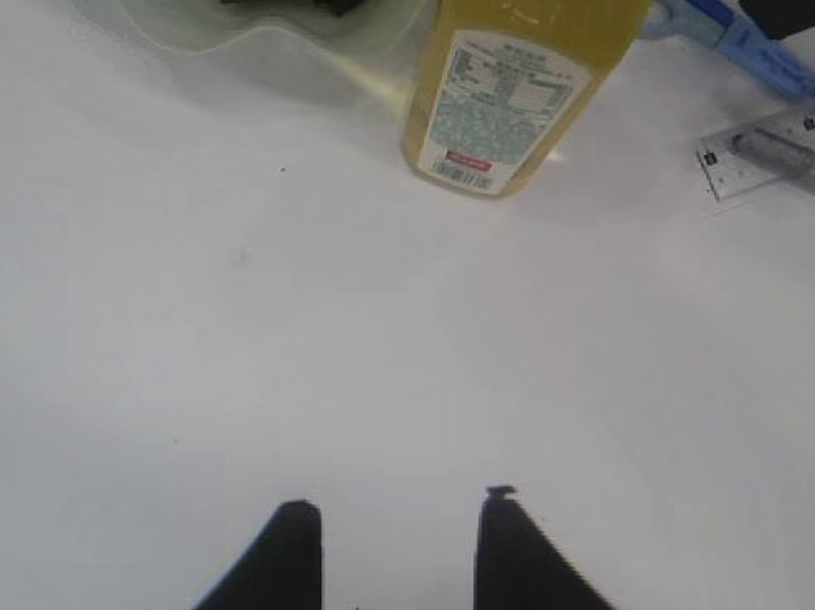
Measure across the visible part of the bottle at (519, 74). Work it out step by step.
Physical span ~ 5.6 cm
Opposite edges: (424, 50), (595, 94)
Span in the image = sqrt((595 - 424)**2 + (94 - 50)**2) = 177 px
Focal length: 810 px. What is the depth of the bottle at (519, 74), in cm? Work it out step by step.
Depth = focal length * physical span / span in the image = 810 * 5.6 / 177 = 25.6 cm
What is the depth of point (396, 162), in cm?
35.3
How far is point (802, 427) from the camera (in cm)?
35.7
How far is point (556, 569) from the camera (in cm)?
9.6
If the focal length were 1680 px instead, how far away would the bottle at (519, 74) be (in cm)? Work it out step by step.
Depth = focal length * physical span / span in the image = 1680 * 5.6 / 177 = 53.2 cm
